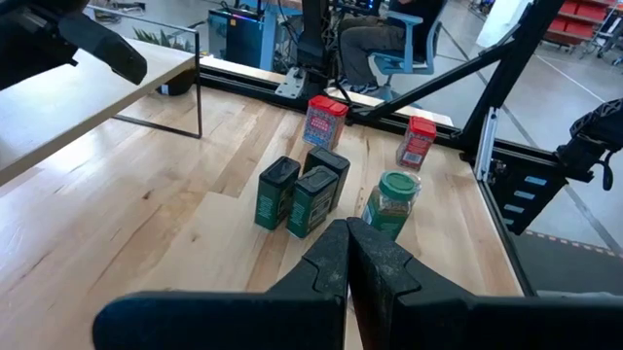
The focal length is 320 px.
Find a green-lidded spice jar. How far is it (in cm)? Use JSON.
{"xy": [394, 193], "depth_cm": 36.5}
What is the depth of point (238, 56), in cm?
247.6
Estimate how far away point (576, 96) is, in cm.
394.3
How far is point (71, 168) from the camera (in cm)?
44.4
